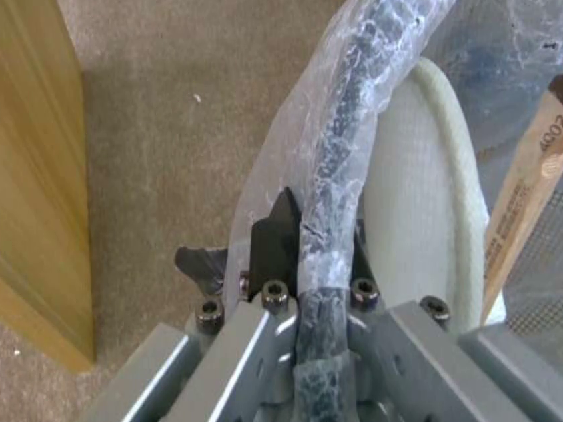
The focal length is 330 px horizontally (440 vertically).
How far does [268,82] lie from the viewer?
56.1 cm

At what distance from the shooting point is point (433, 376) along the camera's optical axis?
7.2 centimetres

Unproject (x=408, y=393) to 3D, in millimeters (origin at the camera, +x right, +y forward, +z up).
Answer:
(31, 81, -34)

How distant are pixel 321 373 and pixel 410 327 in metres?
0.03

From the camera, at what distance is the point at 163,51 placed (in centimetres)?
57.4

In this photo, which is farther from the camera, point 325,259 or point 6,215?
point 6,215

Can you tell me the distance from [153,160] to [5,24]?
0.21 meters

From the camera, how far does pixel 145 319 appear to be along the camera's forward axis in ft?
1.21

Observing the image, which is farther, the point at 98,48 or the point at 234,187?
the point at 98,48

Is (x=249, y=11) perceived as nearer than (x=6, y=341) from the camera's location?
No

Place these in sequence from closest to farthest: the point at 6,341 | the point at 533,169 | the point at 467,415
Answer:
the point at 467,415 → the point at 533,169 → the point at 6,341

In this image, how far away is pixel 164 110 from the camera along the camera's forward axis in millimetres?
512

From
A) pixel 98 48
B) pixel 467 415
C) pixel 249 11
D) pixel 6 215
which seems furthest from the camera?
pixel 249 11

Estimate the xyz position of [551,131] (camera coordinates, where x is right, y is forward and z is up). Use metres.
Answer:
(0.085, 0.106, 0.019)

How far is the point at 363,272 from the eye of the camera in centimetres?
11.0

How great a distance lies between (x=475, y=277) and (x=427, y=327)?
2.52 inches

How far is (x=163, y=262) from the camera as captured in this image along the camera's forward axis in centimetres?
40.2

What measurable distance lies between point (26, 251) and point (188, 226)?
0.20 m

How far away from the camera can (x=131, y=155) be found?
468mm

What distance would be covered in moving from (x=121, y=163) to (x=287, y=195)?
0.41 meters

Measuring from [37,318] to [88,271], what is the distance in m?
0.13

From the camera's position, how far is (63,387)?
328mm

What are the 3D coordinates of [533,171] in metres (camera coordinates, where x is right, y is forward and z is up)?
(0.086, 0.114, 0.010)
